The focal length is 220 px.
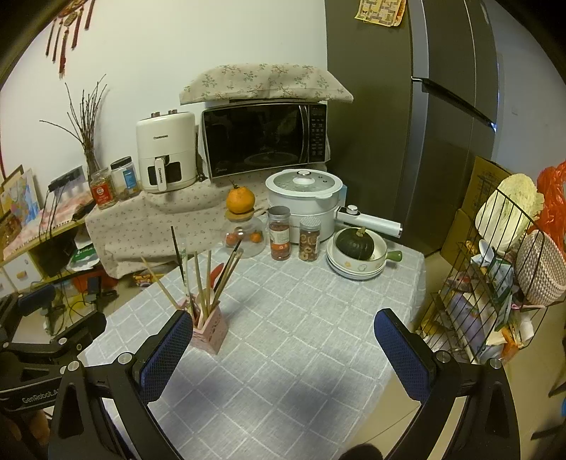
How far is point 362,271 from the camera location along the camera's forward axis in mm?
523

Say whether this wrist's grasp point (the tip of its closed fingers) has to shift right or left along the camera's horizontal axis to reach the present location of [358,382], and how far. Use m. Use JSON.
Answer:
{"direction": "right", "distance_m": 0.141}

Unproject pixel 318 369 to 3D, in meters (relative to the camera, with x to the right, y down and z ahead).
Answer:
(0.066, 0.232, 0.371)

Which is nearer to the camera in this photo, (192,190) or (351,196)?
(192,190)

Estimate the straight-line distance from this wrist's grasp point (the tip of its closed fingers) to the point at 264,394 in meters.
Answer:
0.308

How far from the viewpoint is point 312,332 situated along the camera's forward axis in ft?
1.451

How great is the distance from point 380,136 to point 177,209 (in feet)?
2.703

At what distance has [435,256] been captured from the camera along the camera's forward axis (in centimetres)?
99.9

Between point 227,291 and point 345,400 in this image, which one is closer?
point 345,400

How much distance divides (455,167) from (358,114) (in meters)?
0.475

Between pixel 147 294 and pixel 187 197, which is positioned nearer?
pixel 147 294

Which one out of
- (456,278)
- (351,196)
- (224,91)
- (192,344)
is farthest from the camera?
(351,196)

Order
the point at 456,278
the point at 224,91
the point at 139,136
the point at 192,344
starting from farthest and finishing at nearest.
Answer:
the point at 139,136
the point at 224,91
the point at 456,278
the point at 192,344

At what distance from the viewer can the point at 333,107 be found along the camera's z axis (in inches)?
35.50

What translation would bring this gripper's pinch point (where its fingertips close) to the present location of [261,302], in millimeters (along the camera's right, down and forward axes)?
(-55, 91, 380)

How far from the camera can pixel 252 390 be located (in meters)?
0.340

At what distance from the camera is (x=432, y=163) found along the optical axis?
60.1 centimetres

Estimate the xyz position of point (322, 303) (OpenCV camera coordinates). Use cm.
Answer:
(9.1, 12.9, 50.3)

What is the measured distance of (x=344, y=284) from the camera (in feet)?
1.797

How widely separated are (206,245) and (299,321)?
0.524m

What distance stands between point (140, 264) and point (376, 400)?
0.926 metres

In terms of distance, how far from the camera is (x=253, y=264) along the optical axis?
61.8 centimetres

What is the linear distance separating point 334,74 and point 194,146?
74.7cm

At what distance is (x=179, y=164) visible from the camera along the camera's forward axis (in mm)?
679

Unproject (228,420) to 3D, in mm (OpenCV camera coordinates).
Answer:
(-98, 301, 287)

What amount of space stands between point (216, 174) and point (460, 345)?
0.900 meters

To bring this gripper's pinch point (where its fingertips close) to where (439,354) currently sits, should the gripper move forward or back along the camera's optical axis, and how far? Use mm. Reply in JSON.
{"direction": "back", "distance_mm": 63}
